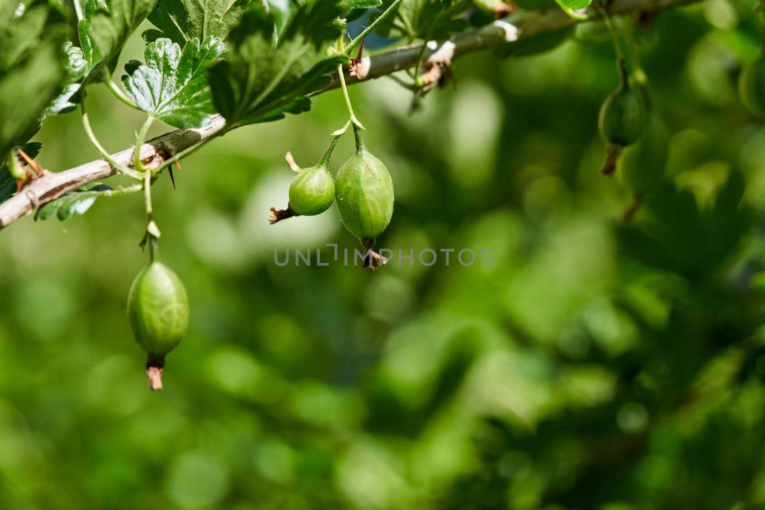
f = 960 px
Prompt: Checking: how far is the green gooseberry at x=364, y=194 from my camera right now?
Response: 156 mm

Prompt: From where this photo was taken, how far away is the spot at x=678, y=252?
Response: 218 mm

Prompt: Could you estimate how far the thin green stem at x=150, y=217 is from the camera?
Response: 149 mm

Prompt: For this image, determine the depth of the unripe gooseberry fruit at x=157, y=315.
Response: 146 mm

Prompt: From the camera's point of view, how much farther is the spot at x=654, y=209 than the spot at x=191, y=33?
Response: 60 mm

